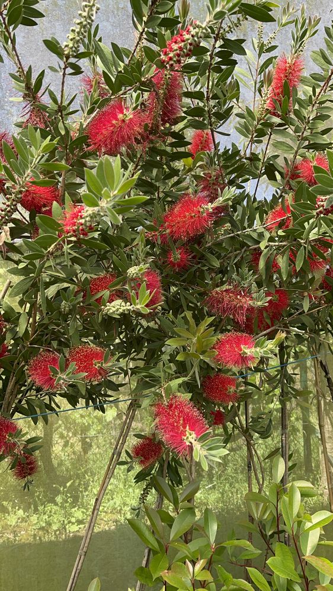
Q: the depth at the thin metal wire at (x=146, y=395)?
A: around 136.3cm
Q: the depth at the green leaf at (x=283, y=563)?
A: around 133.0cm
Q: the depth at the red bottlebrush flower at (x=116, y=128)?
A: around 119.1cm
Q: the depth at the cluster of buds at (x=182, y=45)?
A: around 110.4cm
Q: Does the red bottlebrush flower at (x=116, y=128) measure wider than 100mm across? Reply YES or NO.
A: NO
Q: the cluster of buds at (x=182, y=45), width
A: around 3.3cm
